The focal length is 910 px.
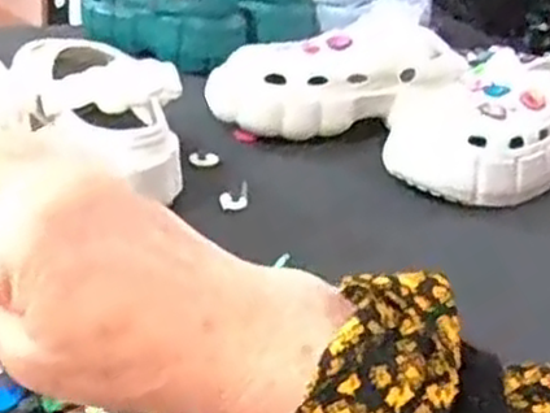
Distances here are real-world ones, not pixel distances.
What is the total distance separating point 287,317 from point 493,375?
70 mm

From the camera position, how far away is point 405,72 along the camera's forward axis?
3.067ft

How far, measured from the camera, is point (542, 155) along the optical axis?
32.91 inches

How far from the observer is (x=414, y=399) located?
0.847 feet

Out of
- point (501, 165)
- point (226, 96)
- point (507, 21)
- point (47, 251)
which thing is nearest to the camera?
point (47, 251)

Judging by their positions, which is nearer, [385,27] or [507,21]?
[385,27]

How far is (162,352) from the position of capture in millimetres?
261

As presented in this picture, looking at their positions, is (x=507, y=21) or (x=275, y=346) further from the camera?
(x=507, y=21)

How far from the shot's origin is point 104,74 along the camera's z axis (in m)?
0.733

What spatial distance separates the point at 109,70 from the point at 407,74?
336mm

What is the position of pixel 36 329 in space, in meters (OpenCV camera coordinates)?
(-0.067, 0.034, 0.255)

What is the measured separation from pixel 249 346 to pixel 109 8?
97.4 centimetres

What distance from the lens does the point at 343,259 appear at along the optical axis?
2.545ft

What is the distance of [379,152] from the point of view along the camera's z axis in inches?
34.21

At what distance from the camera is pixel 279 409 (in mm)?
261

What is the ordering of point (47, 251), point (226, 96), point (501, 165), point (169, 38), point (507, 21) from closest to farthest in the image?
point (47, 251)
point (501, 165)
point (226, 96)
point (169, 38)
point (507, 21)

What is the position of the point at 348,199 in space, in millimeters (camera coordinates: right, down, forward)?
(66, -6, 823)

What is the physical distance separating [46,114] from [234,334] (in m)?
0.521

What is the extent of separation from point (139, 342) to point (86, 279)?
0.024 m

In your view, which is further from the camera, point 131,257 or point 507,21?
point 507,21

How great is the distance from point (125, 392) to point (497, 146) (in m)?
0.587

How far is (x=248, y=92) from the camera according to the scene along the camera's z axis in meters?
0.904

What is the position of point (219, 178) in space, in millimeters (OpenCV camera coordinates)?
(-49, -25, 815)
